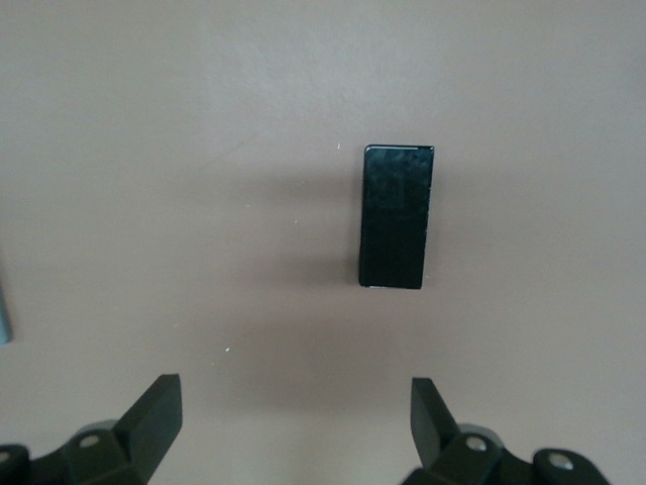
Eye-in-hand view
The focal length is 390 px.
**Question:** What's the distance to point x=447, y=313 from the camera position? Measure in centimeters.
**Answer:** 46.4 cm

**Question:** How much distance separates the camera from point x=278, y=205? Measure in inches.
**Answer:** 17.0 in

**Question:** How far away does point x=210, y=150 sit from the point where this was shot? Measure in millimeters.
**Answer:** 416 mm

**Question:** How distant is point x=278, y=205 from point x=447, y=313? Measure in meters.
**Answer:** 0.236 m

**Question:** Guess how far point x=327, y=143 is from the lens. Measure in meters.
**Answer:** 0.412 m

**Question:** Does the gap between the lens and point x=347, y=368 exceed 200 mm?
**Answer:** yes

